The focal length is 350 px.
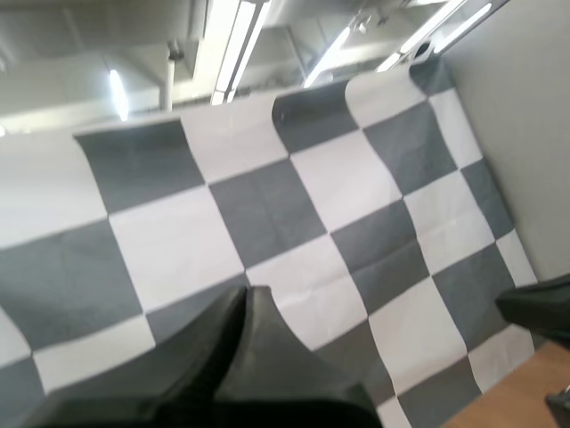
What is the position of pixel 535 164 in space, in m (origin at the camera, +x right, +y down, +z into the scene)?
(0.454, -0.089, 0.636)

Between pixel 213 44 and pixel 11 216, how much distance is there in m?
2.301

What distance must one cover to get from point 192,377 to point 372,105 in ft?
2.218

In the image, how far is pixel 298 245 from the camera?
0.572 meters

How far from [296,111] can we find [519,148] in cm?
43.0

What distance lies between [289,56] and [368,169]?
9.465ft

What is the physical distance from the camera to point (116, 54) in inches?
97.74

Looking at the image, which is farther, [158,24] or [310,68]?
[310,68]

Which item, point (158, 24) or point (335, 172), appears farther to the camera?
point (158, 24)

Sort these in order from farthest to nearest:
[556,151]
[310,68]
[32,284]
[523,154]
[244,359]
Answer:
[310,68], [523,154], [556,151], [32,284], [244,359]

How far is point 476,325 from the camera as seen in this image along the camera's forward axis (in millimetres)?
644

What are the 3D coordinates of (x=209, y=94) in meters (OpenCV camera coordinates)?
(-0.715, -1.032, 3.031)

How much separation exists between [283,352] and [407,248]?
585 mm

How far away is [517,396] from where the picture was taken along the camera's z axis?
574 millimetres

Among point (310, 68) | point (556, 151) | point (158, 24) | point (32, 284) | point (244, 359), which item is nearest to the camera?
point (244, 359)

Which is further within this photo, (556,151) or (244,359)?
(556,151)

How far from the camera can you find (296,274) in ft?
1.833

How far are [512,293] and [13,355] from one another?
1.878ft

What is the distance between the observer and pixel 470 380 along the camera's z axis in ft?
2.083

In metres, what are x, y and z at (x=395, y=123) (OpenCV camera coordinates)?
(0.203, -0.173, 0.670)

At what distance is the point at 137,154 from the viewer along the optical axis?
544 mm

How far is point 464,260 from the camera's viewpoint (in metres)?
0.656

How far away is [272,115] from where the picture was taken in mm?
625
